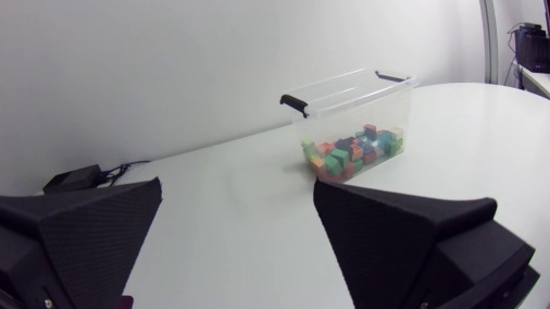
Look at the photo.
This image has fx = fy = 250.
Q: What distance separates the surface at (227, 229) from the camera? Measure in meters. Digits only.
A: 0.450
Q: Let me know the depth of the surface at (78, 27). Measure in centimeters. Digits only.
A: 54.0
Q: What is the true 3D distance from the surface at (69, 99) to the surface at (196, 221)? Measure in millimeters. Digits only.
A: 667
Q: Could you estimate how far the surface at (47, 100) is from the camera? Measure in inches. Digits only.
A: 23.9
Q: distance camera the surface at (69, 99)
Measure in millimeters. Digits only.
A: 634
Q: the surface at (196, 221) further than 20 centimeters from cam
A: Yep
